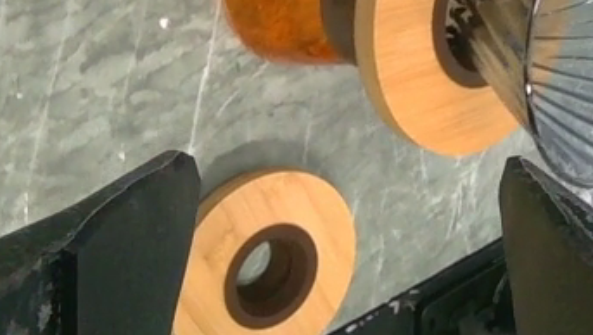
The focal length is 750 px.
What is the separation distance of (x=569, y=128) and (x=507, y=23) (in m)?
0.059

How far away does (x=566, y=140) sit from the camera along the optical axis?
0.281 metres

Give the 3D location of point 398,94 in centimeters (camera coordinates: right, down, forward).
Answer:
(3.9, -2.8, 28.3)

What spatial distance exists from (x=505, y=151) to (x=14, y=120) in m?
0.360

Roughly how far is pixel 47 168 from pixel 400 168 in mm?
231

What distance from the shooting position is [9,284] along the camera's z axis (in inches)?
3.40

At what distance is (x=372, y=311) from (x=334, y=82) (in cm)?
17.1

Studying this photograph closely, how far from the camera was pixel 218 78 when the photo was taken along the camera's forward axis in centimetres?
40.0

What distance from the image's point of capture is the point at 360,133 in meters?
0.470

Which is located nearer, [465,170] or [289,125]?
[289,125]

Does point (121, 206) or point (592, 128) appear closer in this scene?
point (121, 206)

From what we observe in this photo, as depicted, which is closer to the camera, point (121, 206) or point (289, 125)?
point (121, 206)

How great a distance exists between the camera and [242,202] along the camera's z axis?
0.401 metres

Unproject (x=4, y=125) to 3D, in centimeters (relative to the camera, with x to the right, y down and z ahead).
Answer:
(-12.8, -2.0, 34.4)

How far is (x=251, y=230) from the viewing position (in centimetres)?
40.9

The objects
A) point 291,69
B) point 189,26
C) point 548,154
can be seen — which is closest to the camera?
point 548,154

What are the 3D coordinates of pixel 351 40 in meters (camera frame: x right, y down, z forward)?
(0.025, -0.056, 0.324)

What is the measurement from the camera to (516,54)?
244mm

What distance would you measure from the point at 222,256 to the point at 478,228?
245 mm

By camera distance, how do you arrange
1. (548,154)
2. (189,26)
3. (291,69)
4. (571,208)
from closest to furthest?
(571,208) < (548,154) < (189,26) < (291,69)

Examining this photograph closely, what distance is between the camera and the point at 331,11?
0.327 metres

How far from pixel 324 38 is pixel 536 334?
244mm

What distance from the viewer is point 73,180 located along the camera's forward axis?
14.60 inches
